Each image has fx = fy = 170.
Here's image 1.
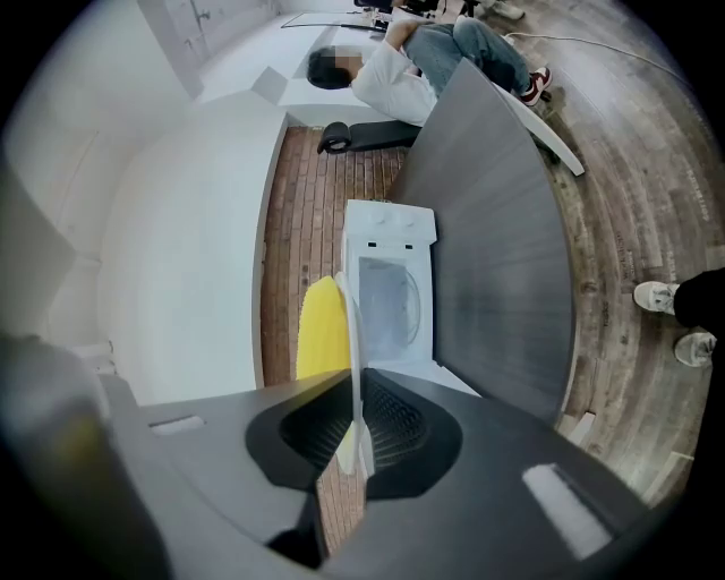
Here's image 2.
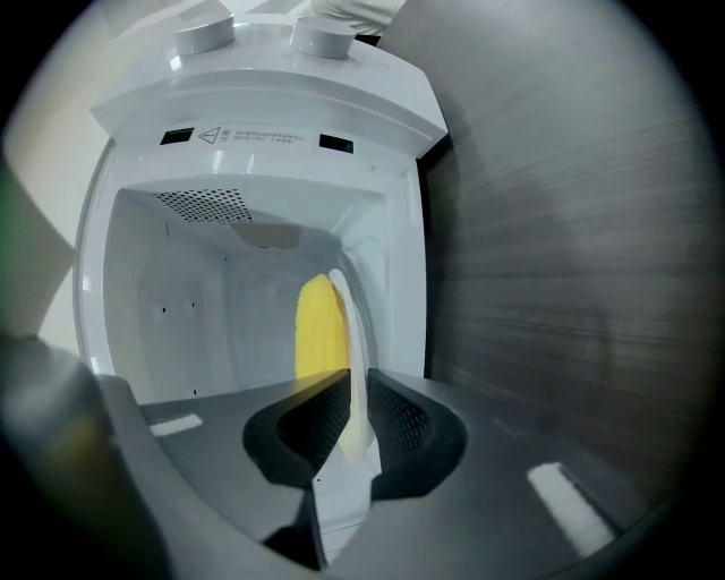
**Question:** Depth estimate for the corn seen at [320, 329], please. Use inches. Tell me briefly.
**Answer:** Depth: 5.0 inches.

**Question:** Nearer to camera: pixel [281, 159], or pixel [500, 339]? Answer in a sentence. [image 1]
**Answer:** That's pixel [500, 339].

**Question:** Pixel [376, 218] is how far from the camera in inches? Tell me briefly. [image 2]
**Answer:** Roughly 4.4 inches.

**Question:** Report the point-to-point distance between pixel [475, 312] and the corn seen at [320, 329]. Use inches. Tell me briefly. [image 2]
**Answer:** Straight line: 4.3 inches.

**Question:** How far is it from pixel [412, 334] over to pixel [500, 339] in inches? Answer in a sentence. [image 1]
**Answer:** They're about 9.7 inches apart.

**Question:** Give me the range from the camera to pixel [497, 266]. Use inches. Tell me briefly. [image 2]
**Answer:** Around 3.1 inches.

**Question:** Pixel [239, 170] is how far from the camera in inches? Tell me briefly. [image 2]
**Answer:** 2.7 inches or so.

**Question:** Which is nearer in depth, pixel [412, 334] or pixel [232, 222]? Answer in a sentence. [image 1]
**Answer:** I'd say pixel [412, 334].

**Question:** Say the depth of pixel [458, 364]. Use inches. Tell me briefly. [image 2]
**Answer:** About 4.0 inches from the camera.

